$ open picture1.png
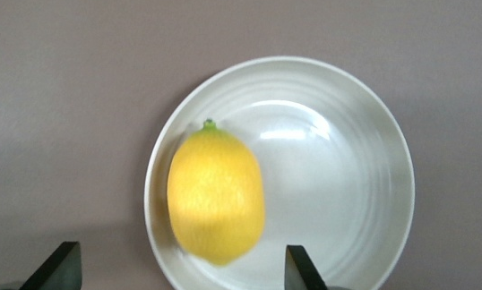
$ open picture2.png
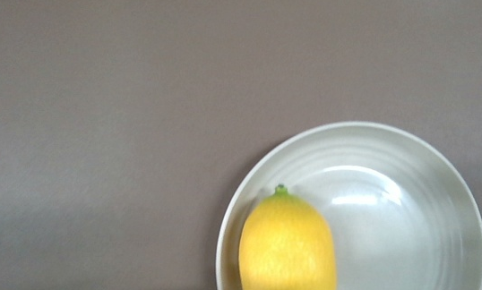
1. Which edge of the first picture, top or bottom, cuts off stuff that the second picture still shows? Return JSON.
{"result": "top"}
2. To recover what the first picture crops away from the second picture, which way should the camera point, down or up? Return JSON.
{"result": "up"}
